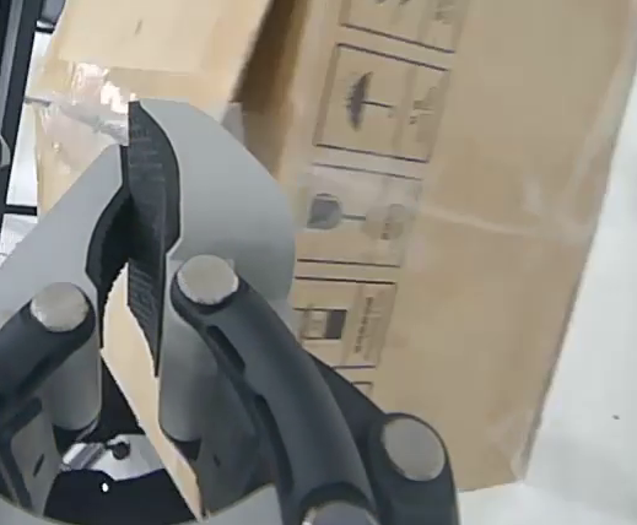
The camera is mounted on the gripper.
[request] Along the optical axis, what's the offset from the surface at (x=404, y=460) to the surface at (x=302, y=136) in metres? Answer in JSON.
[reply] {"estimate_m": 0.113}
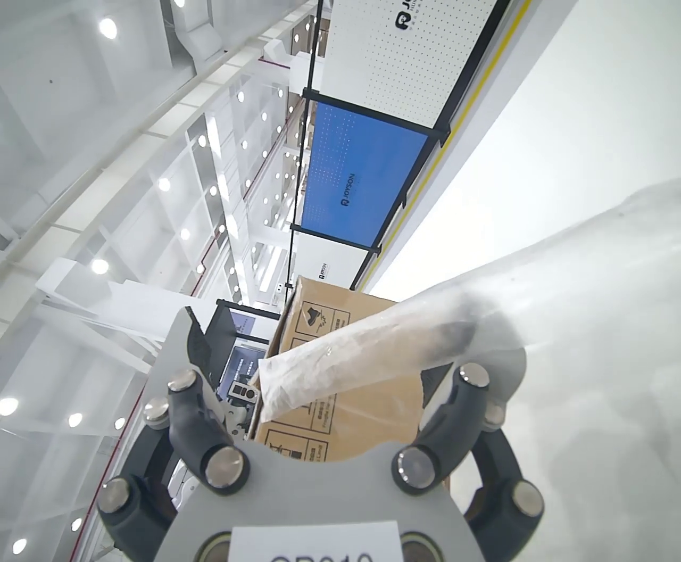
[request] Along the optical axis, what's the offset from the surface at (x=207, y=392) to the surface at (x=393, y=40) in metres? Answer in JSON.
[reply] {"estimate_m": 1.555}
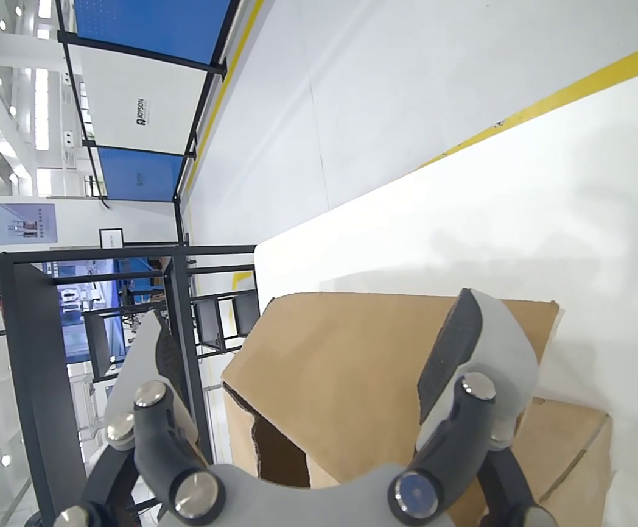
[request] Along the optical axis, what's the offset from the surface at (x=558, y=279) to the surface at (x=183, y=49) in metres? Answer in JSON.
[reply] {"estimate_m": 2.031}
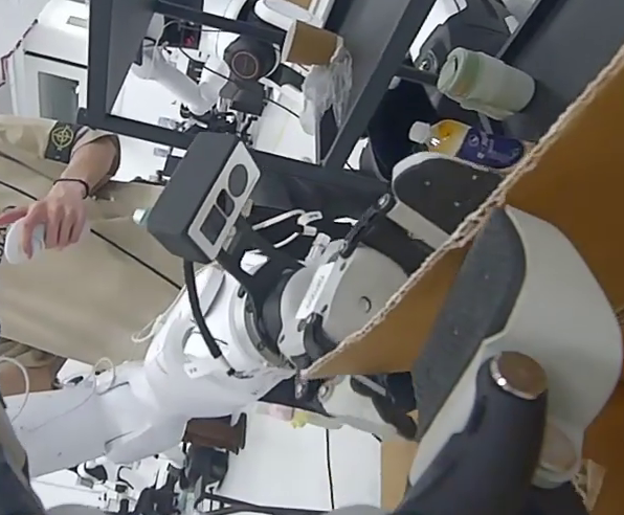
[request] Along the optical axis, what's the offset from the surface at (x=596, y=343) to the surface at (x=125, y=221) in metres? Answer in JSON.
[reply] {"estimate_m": 0.650}
